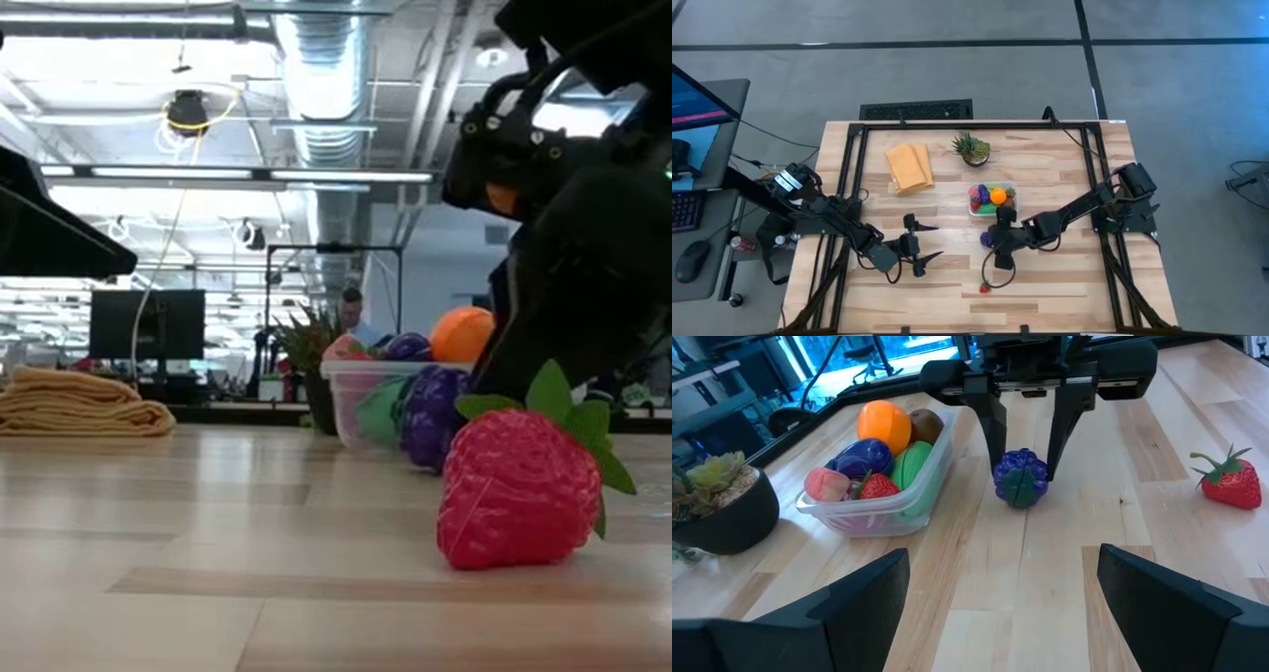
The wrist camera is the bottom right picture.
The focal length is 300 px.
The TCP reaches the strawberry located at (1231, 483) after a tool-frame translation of 7 inches to the right, 0 inches up and 4 inches forward.
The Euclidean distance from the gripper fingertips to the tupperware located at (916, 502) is 6 inches.
